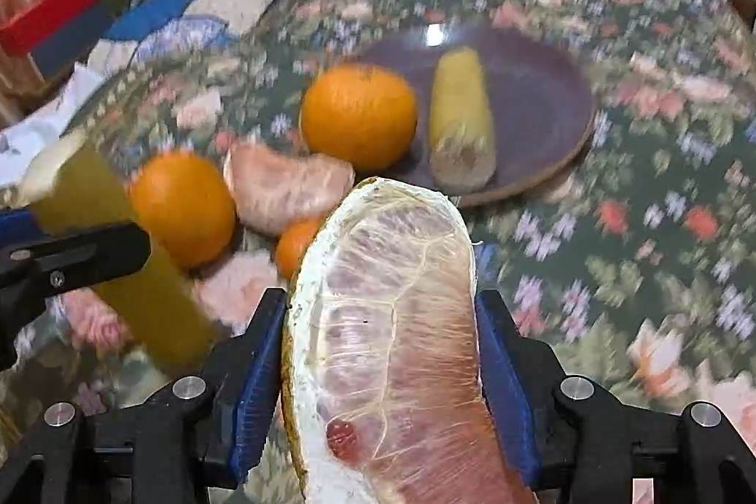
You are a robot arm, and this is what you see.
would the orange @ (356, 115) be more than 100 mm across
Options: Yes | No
No

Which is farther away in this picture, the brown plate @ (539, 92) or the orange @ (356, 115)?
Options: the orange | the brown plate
the brown plate

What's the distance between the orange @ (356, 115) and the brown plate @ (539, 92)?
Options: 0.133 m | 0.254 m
0.133 m

